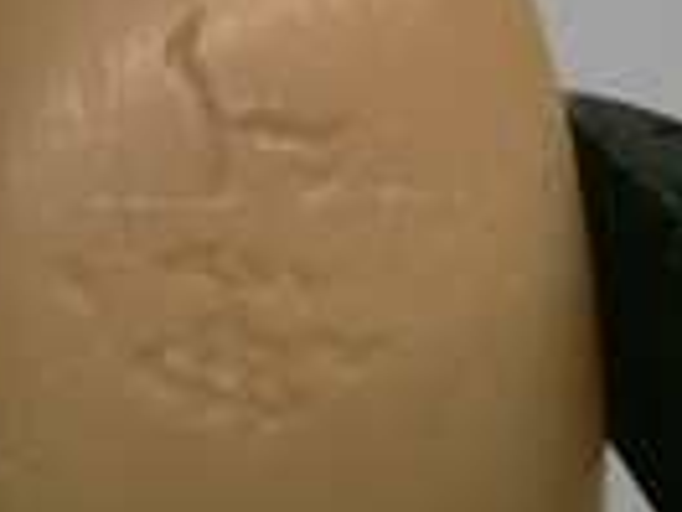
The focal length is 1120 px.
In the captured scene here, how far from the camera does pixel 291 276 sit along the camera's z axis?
75 mm

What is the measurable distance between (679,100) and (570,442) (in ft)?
0.524

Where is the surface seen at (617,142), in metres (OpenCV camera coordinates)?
(0.021, -0.009, 0.092)

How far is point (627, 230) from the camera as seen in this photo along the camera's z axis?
0.295 feet

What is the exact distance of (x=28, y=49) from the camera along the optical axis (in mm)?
75

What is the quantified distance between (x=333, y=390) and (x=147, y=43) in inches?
1.03

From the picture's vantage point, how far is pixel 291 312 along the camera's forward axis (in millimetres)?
75

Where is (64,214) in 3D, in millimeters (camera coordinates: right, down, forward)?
(-18, -3, 73)

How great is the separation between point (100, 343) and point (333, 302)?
0.015 m

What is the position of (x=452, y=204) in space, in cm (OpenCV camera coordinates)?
(0.7, -0.4, 8.0)

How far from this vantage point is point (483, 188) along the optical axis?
0.082 meters

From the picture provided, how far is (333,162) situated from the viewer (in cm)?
7.8

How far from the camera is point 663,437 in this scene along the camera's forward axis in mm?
88

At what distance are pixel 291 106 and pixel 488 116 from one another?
1.5 cm

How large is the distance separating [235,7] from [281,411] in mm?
28

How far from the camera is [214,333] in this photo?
0.074 m

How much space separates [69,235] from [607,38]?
17.9cm

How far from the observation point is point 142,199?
74 mm
